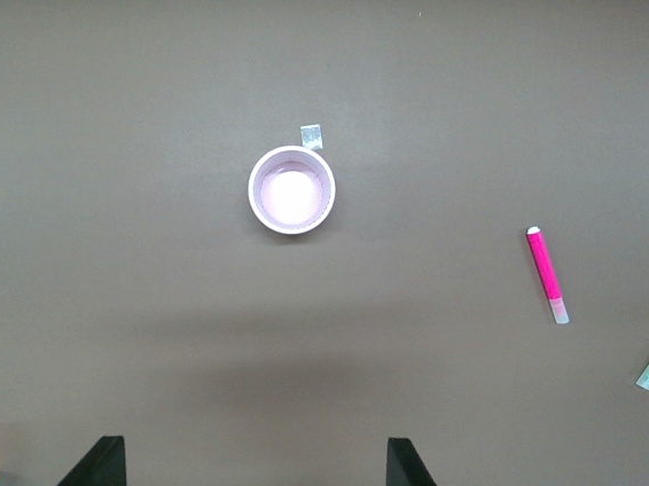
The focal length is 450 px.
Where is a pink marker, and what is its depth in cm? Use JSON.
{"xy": [538, 245], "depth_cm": 55.4}
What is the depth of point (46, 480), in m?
0.611
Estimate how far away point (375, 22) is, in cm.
52.4
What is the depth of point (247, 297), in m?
0.573
